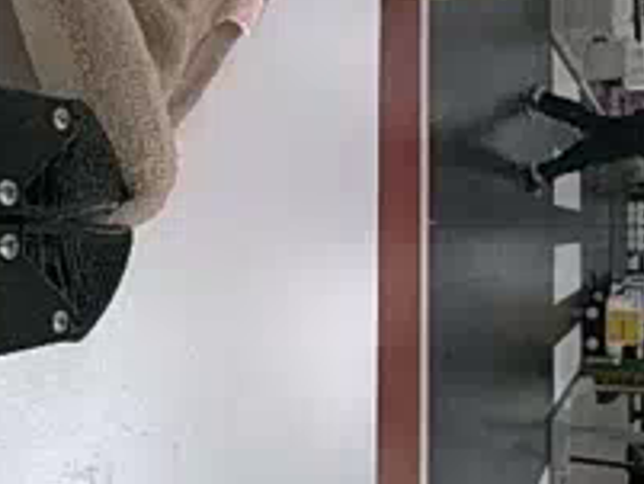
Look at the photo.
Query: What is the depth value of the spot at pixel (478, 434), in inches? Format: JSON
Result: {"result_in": 158.0}
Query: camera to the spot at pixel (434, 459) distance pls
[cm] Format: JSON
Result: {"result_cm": 332.0}
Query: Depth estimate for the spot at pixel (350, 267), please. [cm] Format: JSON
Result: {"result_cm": 54.2}
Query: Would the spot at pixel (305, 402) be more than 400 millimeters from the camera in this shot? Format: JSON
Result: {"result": true}
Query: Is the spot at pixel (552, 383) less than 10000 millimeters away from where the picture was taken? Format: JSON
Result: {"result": true}
